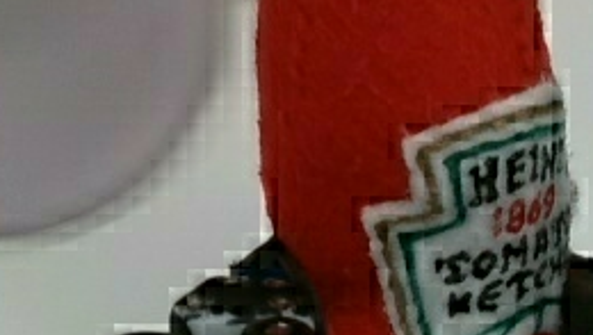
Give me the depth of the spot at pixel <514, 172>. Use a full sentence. The spot at pixel <514, 172> has a depth from the camera of 12.7 cm.
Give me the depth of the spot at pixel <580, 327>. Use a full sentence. The spot at pixel <580, 327> is at a depth of 14.5 cm.
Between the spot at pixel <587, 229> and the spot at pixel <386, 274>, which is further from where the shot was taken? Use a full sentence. For the spot at pixel <386, 274> versus the spot at pixel <587, 229>, the deeper object is the spot at pixel <587, 229>.
